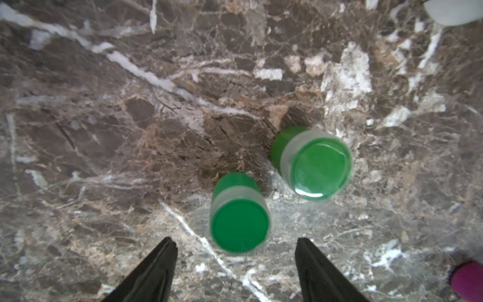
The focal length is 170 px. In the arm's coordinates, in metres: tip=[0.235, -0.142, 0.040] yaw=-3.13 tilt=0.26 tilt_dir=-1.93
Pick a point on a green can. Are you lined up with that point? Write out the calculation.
Green can: pixel (240, 214)
Spot straight below the gripper: (232, 213)
Gap right in the image: about 0.001 m
Gap up in the image: about 0.023 m
Image right, in the arm's axes = (cos(yaw), sin(yaw)) = (cos(-3.13), sin(-3.13)) = (-1.000, -0.012)
Image up, in the arm's axes = (-sin(yaw), cos(yaw)) = (0.012, -1.000)
Move = gap right * image right + gap up * image up = 0.001 * (-1.000, -0.012) + 0.023 * (0.012, -1.000) = (-0.001, -0.023) m
Goal = tip + move = (0.235, -0.142) + (-0.001, -0.023) = (0.234, -0.165) m
Distance to move = sqrt((-0.001)^2 + (-0.023)^2) = 0.023 m
Lined up (within 0.02 m)? 0.023 >= 0.02, so no
